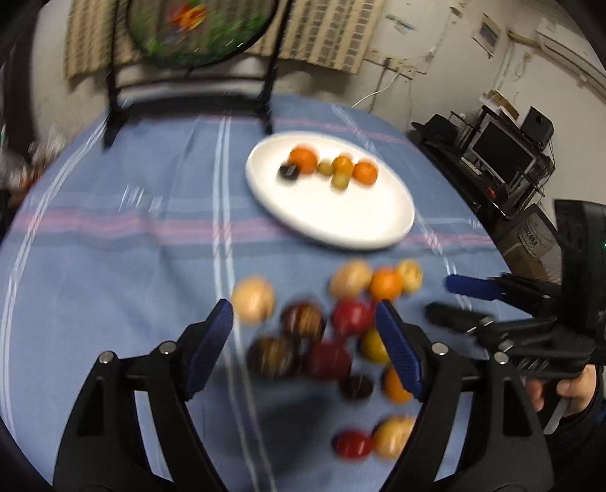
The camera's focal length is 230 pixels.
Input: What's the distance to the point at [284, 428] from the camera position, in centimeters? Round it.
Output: 14
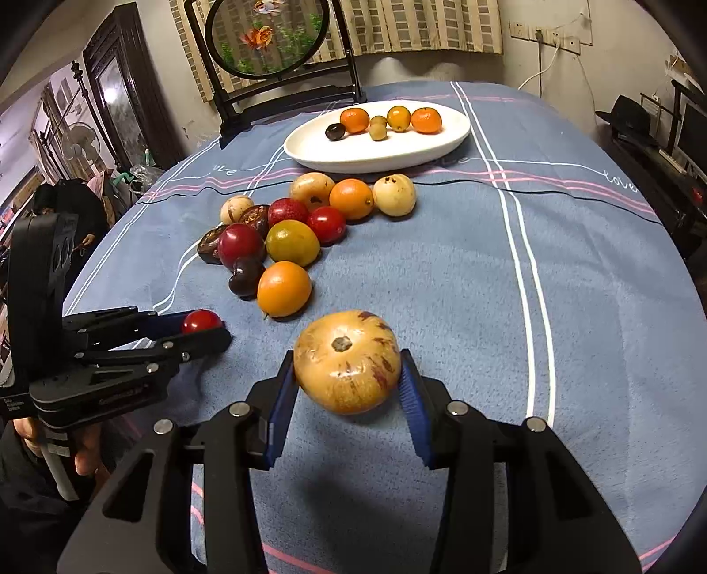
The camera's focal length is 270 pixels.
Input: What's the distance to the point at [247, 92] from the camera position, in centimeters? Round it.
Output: 50
